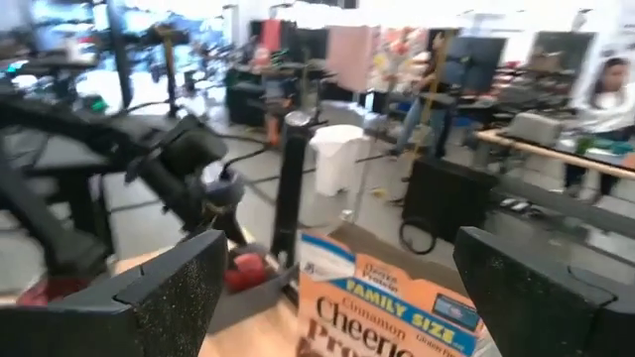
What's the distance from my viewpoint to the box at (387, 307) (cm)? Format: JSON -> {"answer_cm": 34.0}
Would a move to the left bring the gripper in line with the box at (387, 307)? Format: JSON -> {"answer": false}
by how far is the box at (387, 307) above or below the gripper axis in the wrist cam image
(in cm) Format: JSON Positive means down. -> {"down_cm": 19.0}
